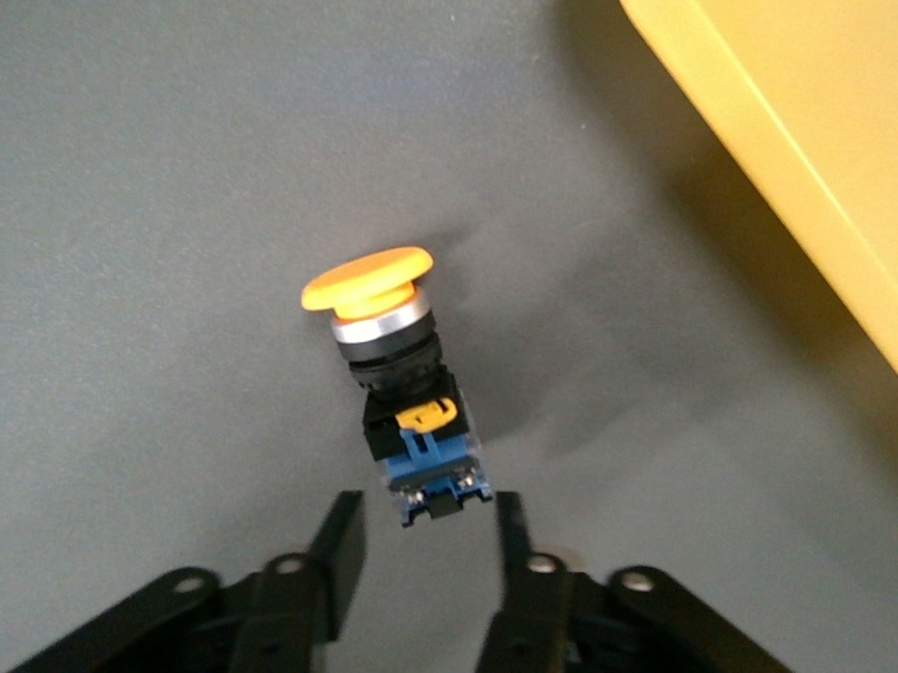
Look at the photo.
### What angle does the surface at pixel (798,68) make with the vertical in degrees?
87 degrees

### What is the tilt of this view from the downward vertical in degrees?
18 degrees

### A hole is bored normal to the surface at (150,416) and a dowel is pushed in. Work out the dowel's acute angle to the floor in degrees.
90 degrees

